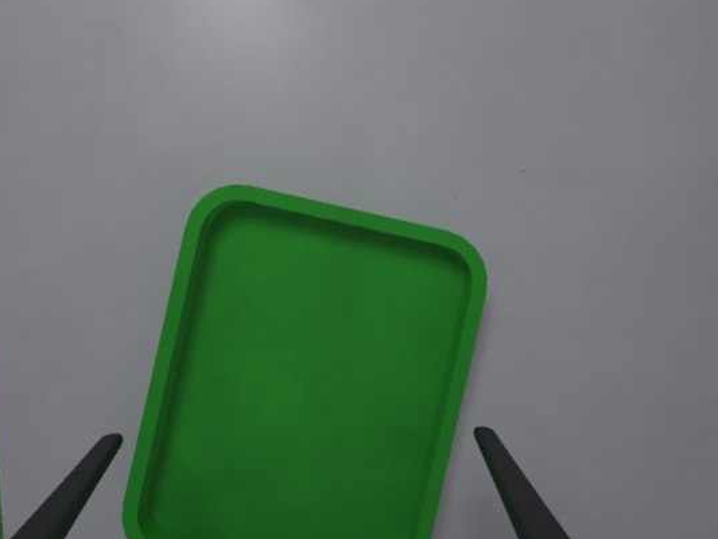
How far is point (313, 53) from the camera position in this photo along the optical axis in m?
0.160

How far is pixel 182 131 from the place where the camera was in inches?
6.24

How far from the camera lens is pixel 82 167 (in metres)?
0.156

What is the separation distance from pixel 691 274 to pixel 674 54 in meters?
0.094

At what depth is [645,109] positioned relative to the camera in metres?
0.172

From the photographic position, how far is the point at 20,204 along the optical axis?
155mm

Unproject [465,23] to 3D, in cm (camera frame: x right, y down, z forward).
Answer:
(4.4, -10.3, 16.4)

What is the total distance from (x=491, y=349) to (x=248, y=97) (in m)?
0.146

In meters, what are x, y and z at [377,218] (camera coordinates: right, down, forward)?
(0.007, -0.020, 0.154)

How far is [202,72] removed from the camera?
158 millimetres

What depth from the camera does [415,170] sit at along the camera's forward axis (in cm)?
16.6

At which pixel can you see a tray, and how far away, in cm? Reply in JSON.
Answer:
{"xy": [303, 396], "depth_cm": 16.5}

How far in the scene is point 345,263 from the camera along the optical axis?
6.43 inches
